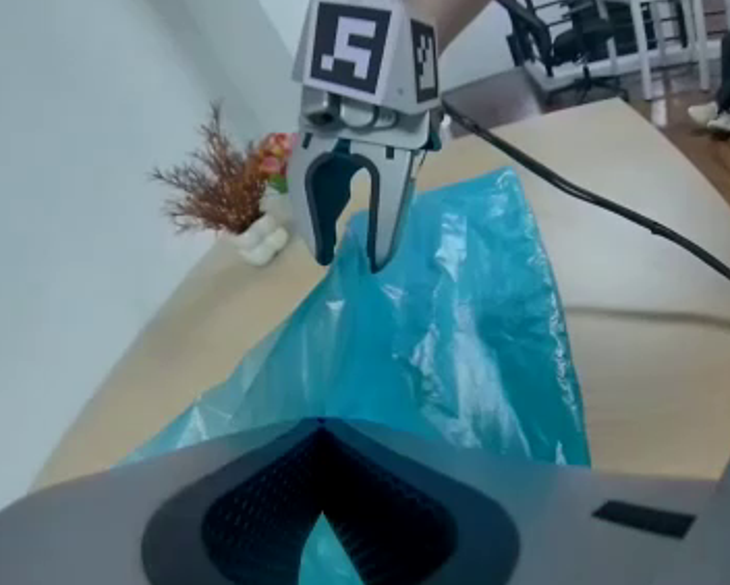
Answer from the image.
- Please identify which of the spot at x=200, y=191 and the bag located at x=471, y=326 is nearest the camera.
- The bag located at x=471, y=326.
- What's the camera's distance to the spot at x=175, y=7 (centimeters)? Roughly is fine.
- About 68 cm.
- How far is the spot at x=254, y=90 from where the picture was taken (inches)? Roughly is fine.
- About 36 in.
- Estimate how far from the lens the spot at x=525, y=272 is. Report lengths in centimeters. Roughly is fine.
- About 31 cm.
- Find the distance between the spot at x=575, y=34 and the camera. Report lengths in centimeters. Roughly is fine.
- About 170 cm.
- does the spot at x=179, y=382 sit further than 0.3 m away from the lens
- Yes.
